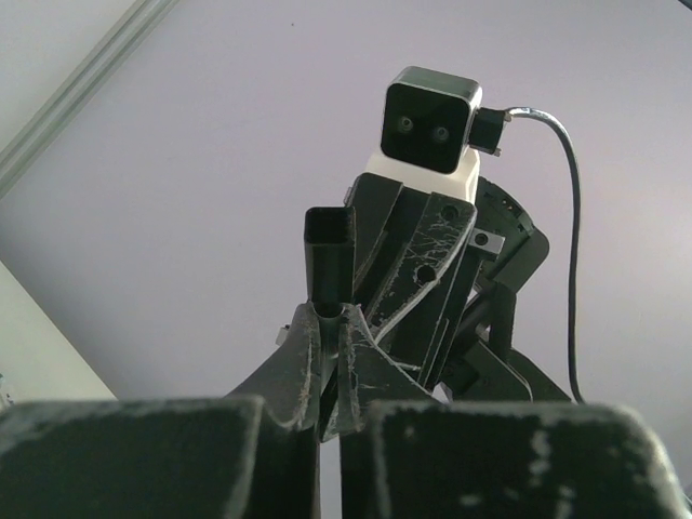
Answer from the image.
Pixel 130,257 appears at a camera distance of 70.4 centimeters.
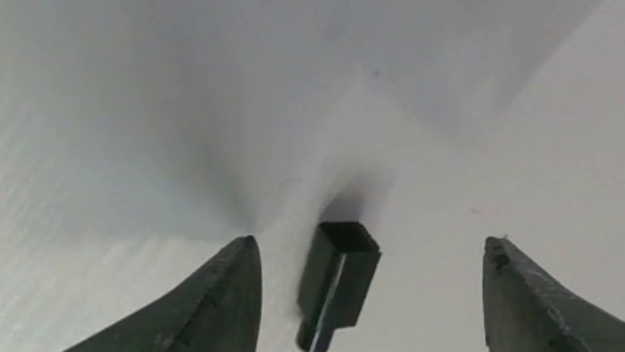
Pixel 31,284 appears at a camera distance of 14.5 centimeters.
